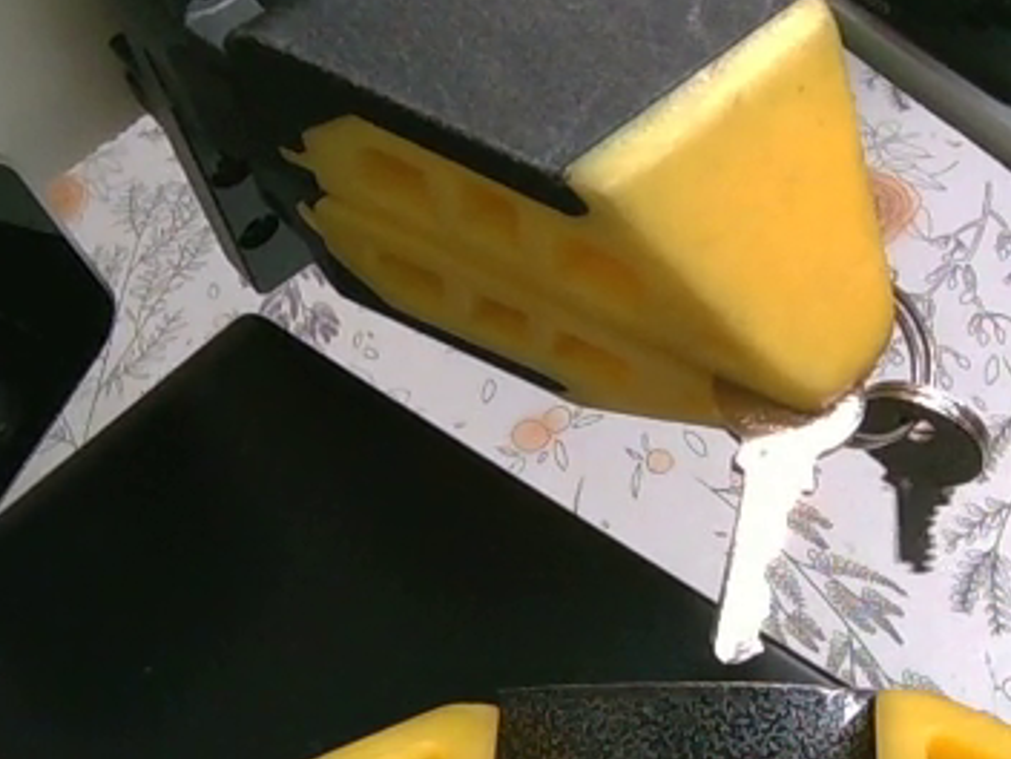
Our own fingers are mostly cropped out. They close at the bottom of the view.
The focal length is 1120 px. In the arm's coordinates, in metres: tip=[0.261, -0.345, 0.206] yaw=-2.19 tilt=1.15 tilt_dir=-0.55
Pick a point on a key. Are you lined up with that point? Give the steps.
Key: pixel (779, 444)
Where the gripper would land if it went straight down: (680, 756)
Offset right in the picture ≈ 0.010 m
Offset up in the picture ≈ 0.034 m
Picture right, in the arm's axes = (cos(yaw), sin(yaw)) = (cos(-2.19), sin(-2.19)) = (-0.580, -0.814)
Picture up, in the arm's axes = (-sin(yaw), cos(yaw)) = (0.814, -0.580)
Move = offset right × picture right + offset up × picture up = 0.010 × (-0.580, -0.814) + 0.034 × (0.814, -0.580) = (0.022, -0.028) m
Goal = tip + move = (0.261, -0.345) + (0.022, -0.028) = (0.283, -0.373) m
Distance to move = √(0.022² + (-0.028)²) = 0.036 m
Lined up (within 0.02 m)? 0.036 ≥ 0.02, so no
